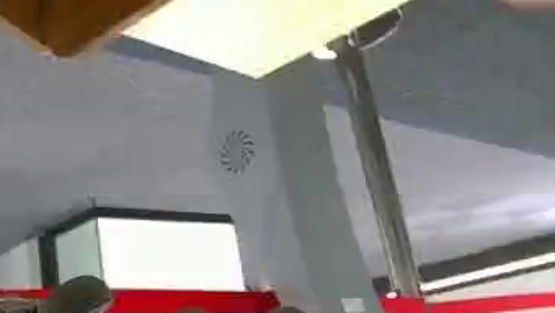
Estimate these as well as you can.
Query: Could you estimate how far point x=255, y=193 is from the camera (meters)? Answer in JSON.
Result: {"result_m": 1.417}
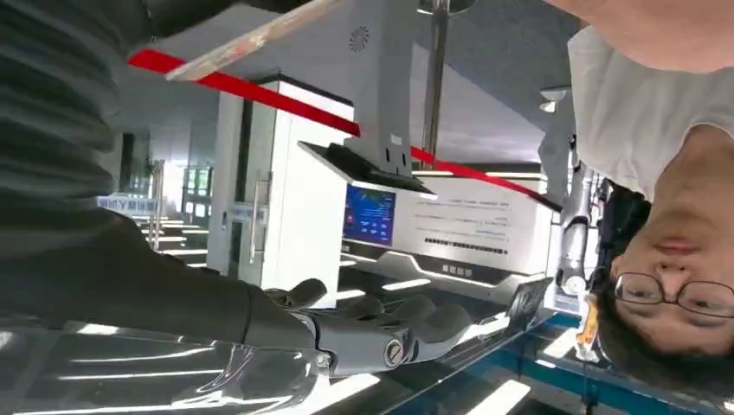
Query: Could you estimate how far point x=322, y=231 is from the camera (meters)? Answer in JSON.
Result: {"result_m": 3.791}
